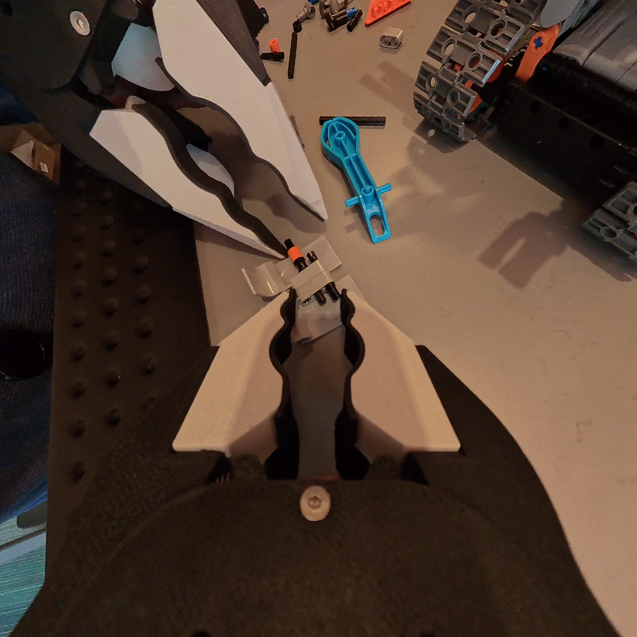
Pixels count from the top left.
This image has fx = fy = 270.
**Question:** what depth is the point at <525, 150> at
[A] 12 inches
[B] 1 inch
[C] 6 inches
[D] 3 inches
**Answer:** C

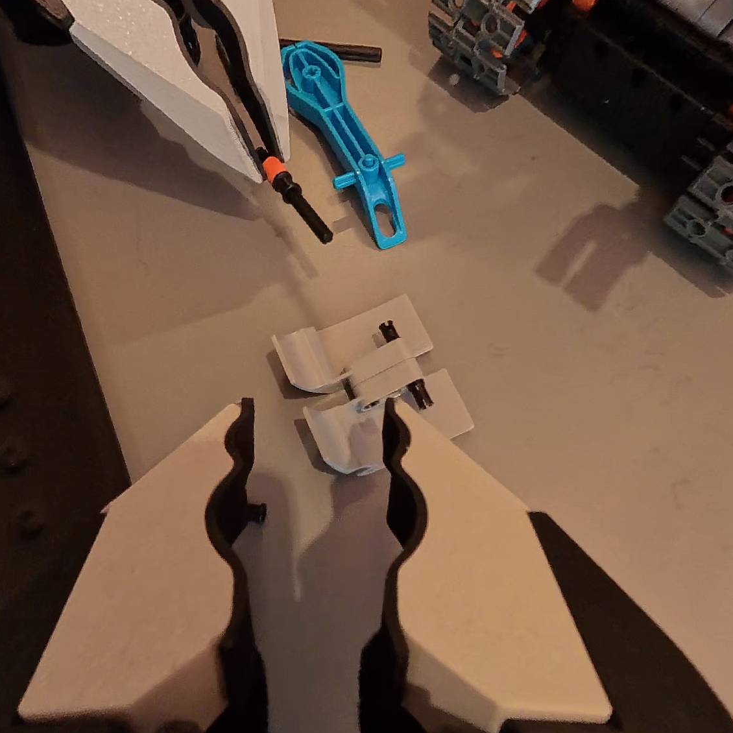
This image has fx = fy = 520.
**Question:** what depth is the point at <205, 239> at
[A] 8 inches
[B] 6 inches
[C] 12 inches
**Answer:** A

